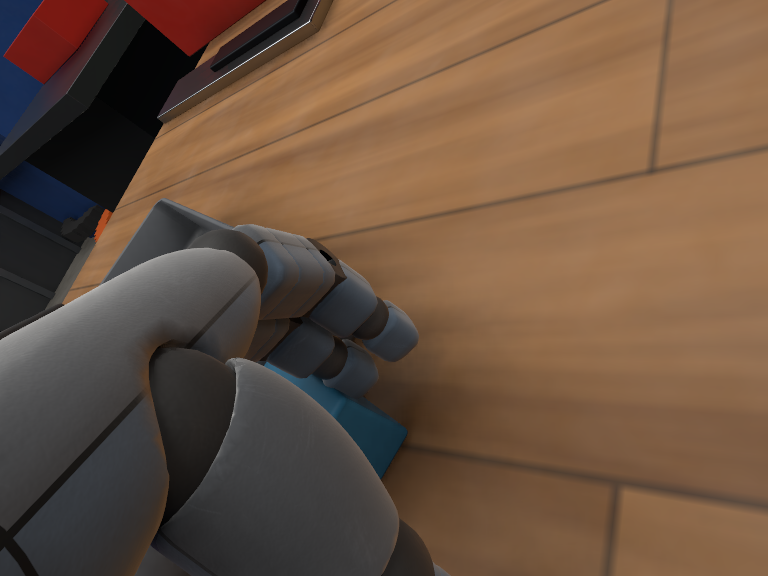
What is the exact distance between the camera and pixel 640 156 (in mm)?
186

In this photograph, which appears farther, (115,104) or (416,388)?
(115,104)

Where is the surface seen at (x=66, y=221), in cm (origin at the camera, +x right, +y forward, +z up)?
(-224.0, 387.8, 46.9)

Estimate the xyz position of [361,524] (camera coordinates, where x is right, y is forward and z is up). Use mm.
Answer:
(-3, 76, -32)

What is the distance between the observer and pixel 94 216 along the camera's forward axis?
354.8cm

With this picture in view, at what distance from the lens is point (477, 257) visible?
21.2 centimetres

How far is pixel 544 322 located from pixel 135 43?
154.0 cm

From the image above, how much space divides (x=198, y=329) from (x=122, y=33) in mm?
1484

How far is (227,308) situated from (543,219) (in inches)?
5.53

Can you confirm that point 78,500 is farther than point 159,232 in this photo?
No

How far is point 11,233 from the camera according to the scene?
3.889m

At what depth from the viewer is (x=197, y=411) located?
6.8cm

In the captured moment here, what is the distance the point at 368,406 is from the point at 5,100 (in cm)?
369.7

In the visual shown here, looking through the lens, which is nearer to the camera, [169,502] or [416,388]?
[169,502]

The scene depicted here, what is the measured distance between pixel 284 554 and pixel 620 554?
99 millimetres

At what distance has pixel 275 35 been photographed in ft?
1.601

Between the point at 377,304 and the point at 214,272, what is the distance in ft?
0.263

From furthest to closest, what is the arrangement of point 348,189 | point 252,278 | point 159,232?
point 159,232 → point 348,189 → point 252,278

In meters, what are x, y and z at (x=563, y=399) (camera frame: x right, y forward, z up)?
(0.053, 0.162, -0.033)

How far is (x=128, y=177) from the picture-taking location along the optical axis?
1.668 metres

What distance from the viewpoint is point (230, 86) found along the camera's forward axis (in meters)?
0.546

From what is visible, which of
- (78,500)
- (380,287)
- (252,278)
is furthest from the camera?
(380,287)

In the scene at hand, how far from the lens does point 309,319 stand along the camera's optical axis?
0.167m
